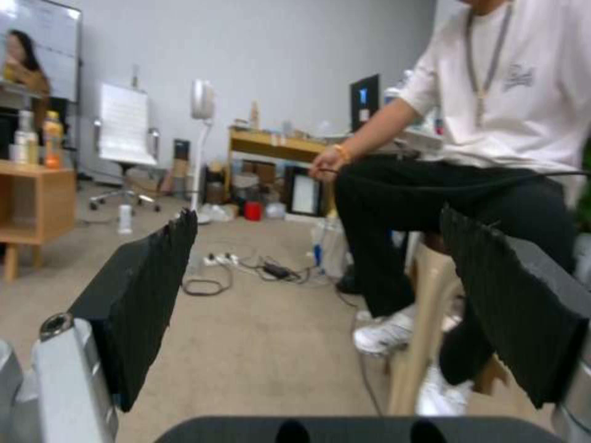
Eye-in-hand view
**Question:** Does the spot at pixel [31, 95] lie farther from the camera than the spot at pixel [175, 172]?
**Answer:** no

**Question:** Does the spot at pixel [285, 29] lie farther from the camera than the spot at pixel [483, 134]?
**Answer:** yes

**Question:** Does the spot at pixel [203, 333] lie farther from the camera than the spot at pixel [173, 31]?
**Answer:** no

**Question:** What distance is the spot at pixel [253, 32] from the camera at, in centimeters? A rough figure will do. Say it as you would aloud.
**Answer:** four hundred thirty-two centimetres

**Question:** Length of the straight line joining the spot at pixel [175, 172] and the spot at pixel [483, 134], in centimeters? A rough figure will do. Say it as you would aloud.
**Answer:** three hundred sixty-three centimetres

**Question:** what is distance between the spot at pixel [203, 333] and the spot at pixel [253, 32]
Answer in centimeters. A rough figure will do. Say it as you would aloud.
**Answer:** three hundred ninety centimetres

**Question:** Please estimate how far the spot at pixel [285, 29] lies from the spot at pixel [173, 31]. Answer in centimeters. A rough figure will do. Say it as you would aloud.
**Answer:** one hundred fifty-five centimetres

